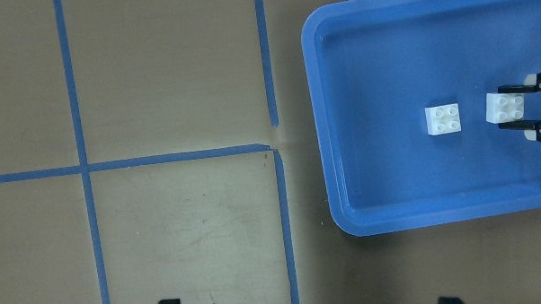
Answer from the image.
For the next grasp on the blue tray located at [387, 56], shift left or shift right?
right
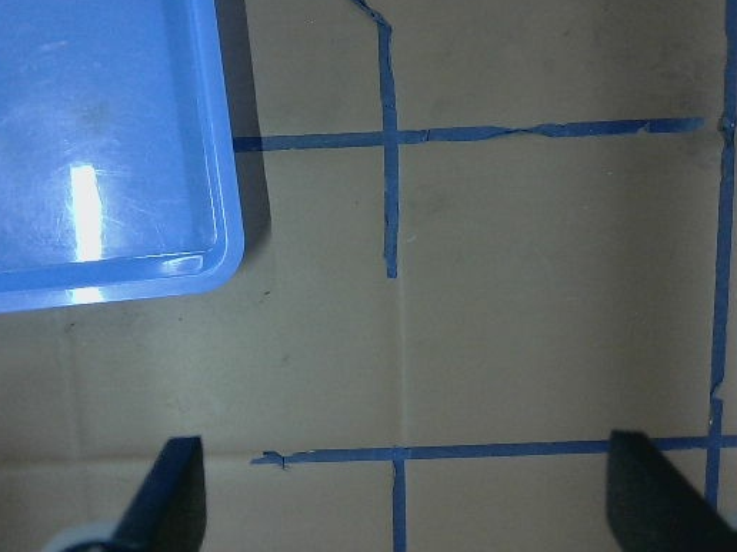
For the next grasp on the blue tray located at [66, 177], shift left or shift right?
left
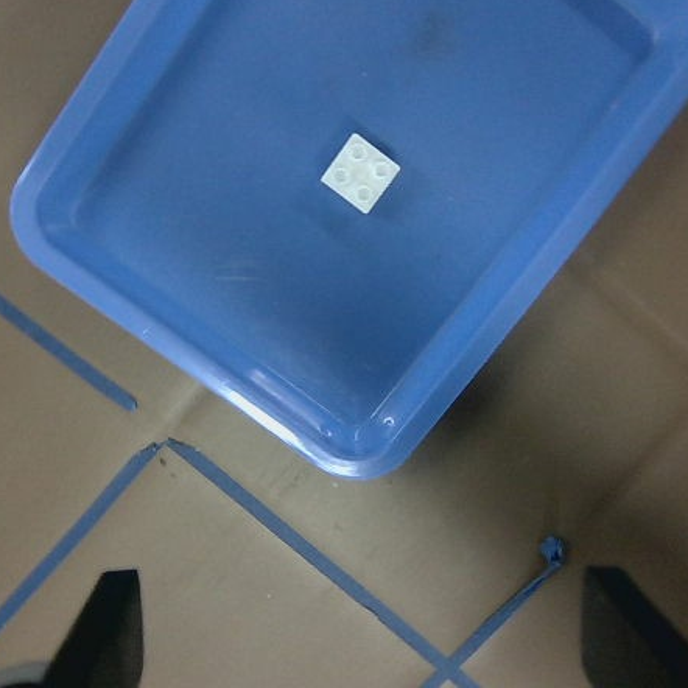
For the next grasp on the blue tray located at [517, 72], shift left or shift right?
right
